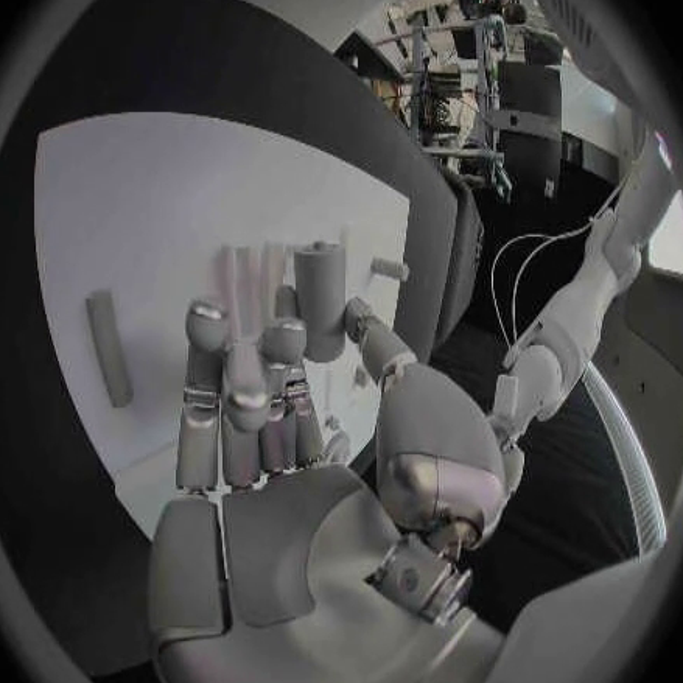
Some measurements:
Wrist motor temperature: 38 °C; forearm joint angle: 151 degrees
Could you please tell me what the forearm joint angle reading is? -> 151 degrees
Please tell me the depth of the spot at pixel (458, 366) as seen from the camera. Answer in cm. Number only. -> 193
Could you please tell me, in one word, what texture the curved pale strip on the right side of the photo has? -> Ribbed
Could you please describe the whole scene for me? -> A grey robotic hand reaches palm-up in front of a pale board, with several cylindrical pieces near its fingers. Another pale robotic arm is visible on the right, with thin white cables beside it. Dark surfaces surround the board, and a cluttered area with a metal frame is in the background.
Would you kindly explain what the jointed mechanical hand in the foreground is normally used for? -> It is normally used for grasping and handling objects.
Let me know how far beyond the spot at pixel (142, 400) the spot at pixel (447, 240) sits along the viewing direction. Answer in cm. Number only. -> 44
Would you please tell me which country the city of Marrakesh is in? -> Morocco
How far is the board located at (162, 204) from me, looking through this camera? Answer in cm. Number only. -> 8
